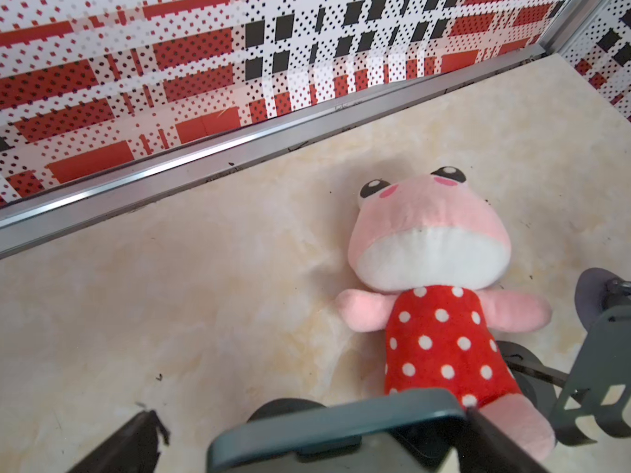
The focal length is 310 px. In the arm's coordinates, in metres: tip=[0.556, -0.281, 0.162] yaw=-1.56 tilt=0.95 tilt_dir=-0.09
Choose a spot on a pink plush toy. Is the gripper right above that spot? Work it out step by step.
Pink plush toy: at (428, 242)
Going straight down, the gripper lands at: (304, 431)
Error right in the picture ~ 0.091 m
Error up in the picture ~ 0.102 m
Picture right, in the arm's axes = (cos(yaw), sin(yaw)) = (cos(-1.56), sin(-1.56)) = (0.011, -1.000)
Picture up, in the arm's axes = (-sin(yaw), cos(yaw)) = (1.000, 0.011)
Move = error right * picture right + error up * picture up = 0.091 * (0.011, -1.000) + 0.102 * (1.000, 0.011) = (0.103, -0.090) m
Goal = tip + move = (0.556, -0.281) + (0.103, -0.090) = (0.659, -0.371) m
Length of the move = sqrt(0.103**2 + (-0.090)**2) = 0.137 m
Lined up (within 0.02 m)? 0.137 >= 0.02, so no
